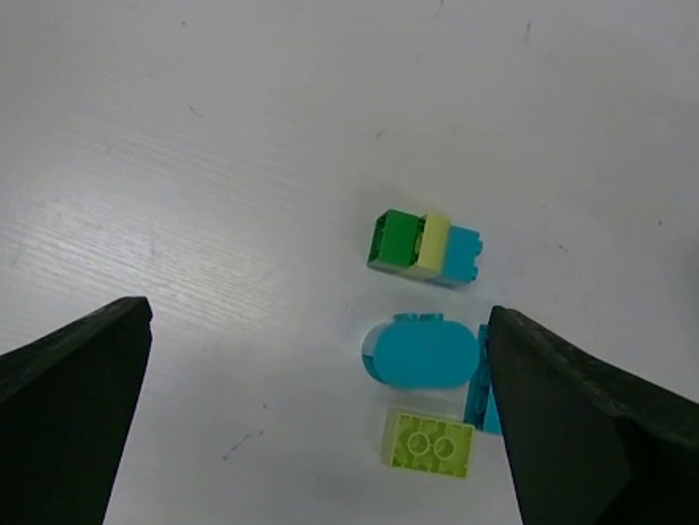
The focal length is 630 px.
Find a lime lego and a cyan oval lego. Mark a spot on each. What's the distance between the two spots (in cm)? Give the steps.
Lime lego: at (429, 443), depth: about 35.9 cm
Cyan oval lego: at (420, 350), depth: about 35.4 cm
Gap across the image: about 5.4 cm
Depth gap = 35.9 - 35.4 = 0.5 cm
Total distance = sqrt(gap across the image^2 + depth gap^2) = sqrt(5.4^2 + 0.5^2) = 5.4 cm
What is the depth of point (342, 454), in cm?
36.9
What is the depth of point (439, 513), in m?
0.375
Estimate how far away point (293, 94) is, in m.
0.394
